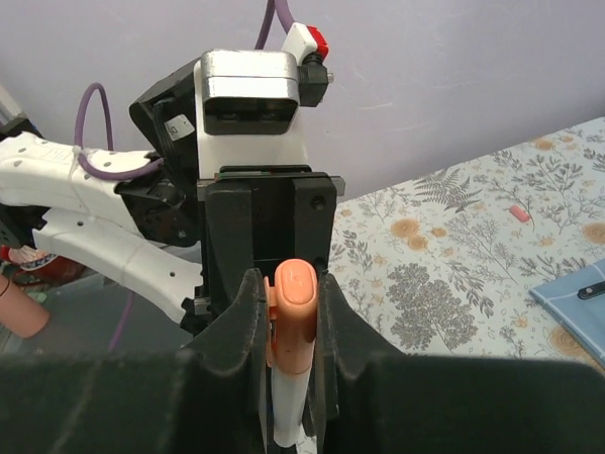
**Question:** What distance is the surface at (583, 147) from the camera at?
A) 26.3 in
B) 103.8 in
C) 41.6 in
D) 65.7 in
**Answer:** A) 26.3 in

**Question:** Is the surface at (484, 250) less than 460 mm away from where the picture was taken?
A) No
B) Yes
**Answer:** A) No

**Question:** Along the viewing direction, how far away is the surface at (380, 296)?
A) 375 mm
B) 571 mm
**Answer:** B) 571 mm

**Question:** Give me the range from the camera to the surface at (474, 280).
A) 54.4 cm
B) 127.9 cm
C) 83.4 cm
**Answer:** A) 54.4 cm

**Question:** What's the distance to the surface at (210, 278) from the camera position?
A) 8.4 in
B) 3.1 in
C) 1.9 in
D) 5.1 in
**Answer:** A) 8.4 in

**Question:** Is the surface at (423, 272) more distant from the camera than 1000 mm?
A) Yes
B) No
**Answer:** B) No

